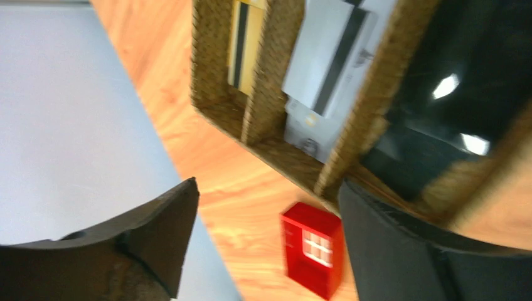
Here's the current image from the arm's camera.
[request] For alignment with the woven tray at (x=248, y=117), is a rightward move of the end effector required?
A: No B: Yes
[reply] A
[request] Is the red block at (x=302, y=219) right of the gripper or left of it?
A: right B: left
[reply] A
[request] distance from camera to the woven tray at (x=248, y=117)?
A: 19 inches B: 9 inches
[reply] B
[request] Checking: how far is the red block at (x=302, y=219) from my camera right now?
A: 11 inches B: 6 inches
[reply] A
